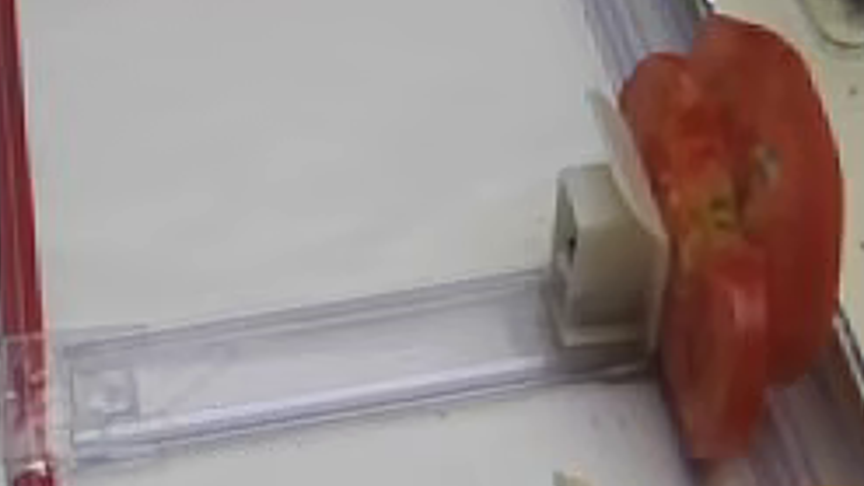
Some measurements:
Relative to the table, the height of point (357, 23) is 0.0 cm.
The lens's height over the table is 32.7 cm.
